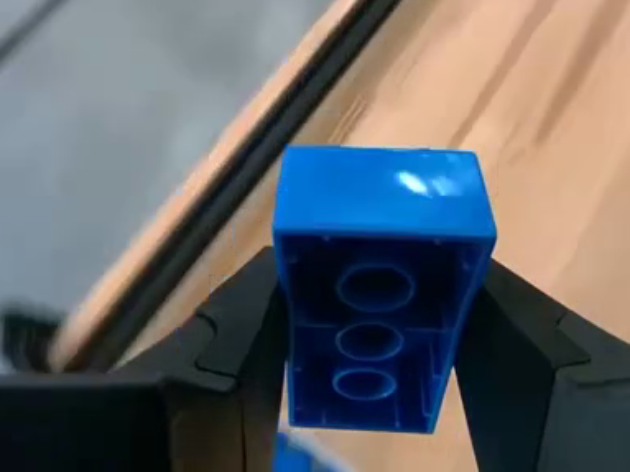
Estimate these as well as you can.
Question: How wide must the gripper open to fit around the blue block seen at x=385, y=231? Reply in plain English.
Answer: The physical width of the blue block seen at x=385, y=231 comes out to 2.9 centimetres.

Question: Guess how far the blue block seen at x=385, y=231 is from the lens. Reply in plain English.
Answer: The depth of the blue block seen at x=385, y=231 is 7.4 centimetres.

